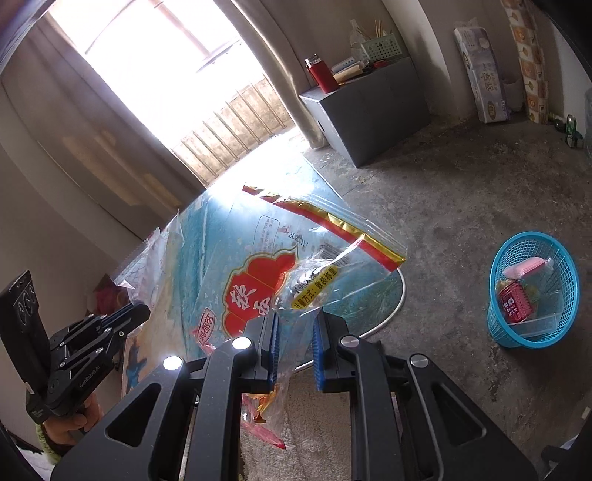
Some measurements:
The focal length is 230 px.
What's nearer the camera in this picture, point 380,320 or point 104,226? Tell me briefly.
Point 380,320 is closer to the camera.
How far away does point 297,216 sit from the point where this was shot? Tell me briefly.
It's roughly 0.130m from the lens.
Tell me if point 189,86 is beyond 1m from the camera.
yes
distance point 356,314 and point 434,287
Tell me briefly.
About 0.544m.
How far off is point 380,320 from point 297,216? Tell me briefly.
Around 0.123m, point to point.
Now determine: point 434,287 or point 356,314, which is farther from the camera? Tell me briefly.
The farther one is point 434,287.
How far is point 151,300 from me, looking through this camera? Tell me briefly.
Close to 0.196m.
